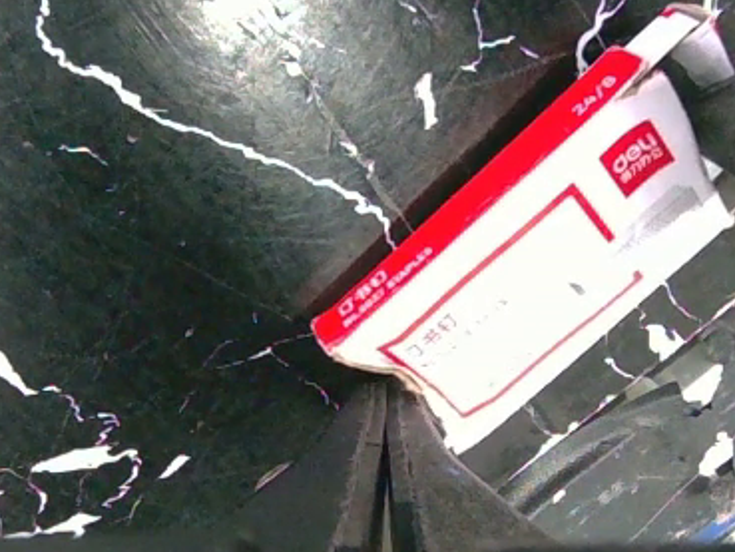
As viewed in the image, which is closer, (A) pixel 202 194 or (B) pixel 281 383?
(A) pixel 202 194

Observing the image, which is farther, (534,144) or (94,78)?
(534,144)

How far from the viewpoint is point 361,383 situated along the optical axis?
147 millimetres

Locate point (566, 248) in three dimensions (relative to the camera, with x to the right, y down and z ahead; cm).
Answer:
(3.4, -0.5, 13.2)

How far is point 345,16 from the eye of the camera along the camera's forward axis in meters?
0.113

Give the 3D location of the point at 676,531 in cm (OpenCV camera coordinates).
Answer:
(9.2, 7.6, 22.5)

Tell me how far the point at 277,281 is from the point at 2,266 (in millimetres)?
41

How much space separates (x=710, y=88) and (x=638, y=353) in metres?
0.067

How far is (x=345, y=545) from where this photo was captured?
8.2 centimetres

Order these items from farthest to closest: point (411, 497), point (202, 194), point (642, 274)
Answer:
point (642, 274) > point (202, 194) > point (411, 497)

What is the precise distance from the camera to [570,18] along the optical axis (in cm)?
12.6

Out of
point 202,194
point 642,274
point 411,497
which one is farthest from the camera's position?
point 642,274

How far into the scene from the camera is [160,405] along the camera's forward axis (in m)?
0.133

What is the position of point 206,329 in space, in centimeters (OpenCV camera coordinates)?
(-2.6, 0.9, 12.9)

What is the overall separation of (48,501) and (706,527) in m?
0.187

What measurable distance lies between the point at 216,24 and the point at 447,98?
0.038 m

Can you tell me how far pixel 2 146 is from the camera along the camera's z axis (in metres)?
0.105

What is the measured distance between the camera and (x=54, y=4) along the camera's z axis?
3.90 inches

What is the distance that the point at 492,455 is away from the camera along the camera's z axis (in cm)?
17.1

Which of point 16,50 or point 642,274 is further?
point 642,274

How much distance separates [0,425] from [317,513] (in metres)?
0.063

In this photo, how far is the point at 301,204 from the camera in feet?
0.409
